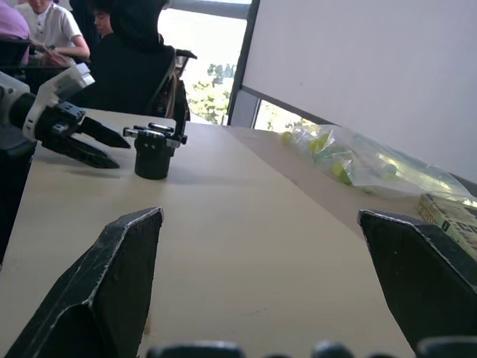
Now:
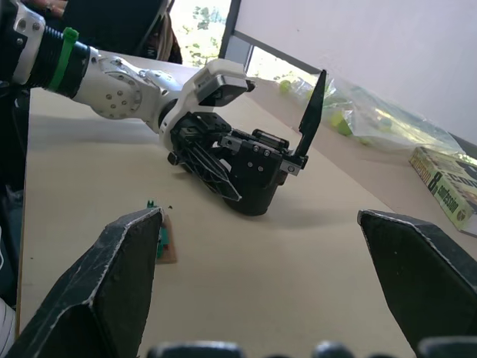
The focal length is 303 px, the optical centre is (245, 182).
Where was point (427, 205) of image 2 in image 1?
hidden
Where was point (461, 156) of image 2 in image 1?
[470, 202]
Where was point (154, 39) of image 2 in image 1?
[163, 97]
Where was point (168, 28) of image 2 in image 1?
[176, 86]
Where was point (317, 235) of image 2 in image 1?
[308, 297]
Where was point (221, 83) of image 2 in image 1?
moved
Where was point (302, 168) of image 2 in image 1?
moved
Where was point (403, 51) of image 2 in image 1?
[402, 100]
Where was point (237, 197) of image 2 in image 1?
moved
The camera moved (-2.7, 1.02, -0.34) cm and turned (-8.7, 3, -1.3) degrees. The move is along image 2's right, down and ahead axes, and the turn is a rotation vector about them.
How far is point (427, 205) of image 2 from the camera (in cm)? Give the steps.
In image 1: hidden, so can't triangulate
Depth by eye ≈ 40.6 cm
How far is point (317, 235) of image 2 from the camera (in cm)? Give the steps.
In image 1: (308, 297)
Lens distortion: small
With the camera's turn undone = (308, 297) rotated by (8.7, -3, 1.3) degrees = (287, 247)
Shift in x = 287 - 317 = -30 px
Pixels from centre = 287 - 245 = 42 px
Depth = (focal length × move right - pixels from centre × move ahead) / shift = (303 × (-2.7) - 42 × (-0.34)) / (-30) = (-818.1 - (-14.28)) / (-30) = -803.82 / (-30) = 26.8 cm
